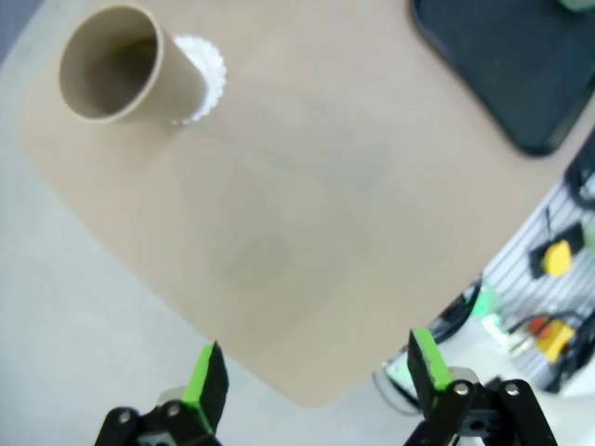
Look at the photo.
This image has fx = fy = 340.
Can you tell how far point <173, 255> is from the camera? (in centimeters) Leave out the unit.
=> 37.4
What's the straight distance from point <201, 257> over to point <486, 28>? (in centimeters) Leave out the unit.
=> 43.7
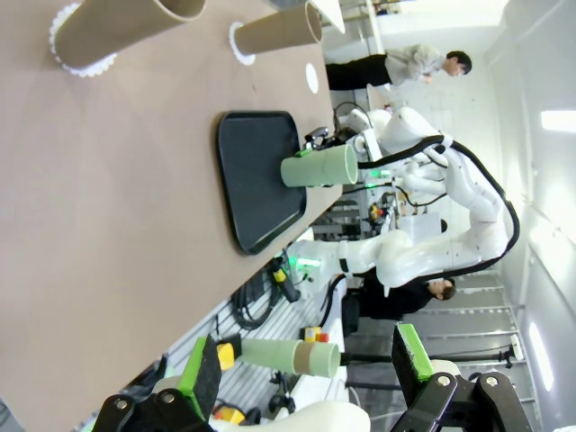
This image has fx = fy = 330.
Can you tell how far point <354, 411> is from the camera? (in centimeters) Leave out the unit.
=> 39.3
What's the straight distance from point <164, 297> over to point <120, 406>? (in centimeters) Leave out the unit.
=> 35.6
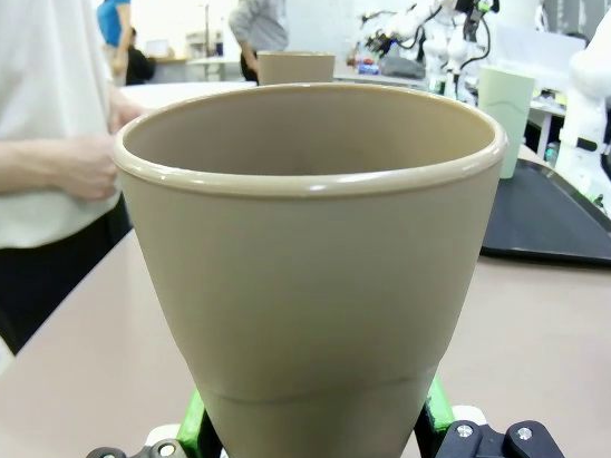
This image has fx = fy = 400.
Can you tell how far point <435, 296> is from the camera? (in centimeters) Leave out the unit.
=> 7.0
What's the straight distance from point <439, 416> over to point <406, 20>? (in centimeters) Leave out the unit.
=> 240.3
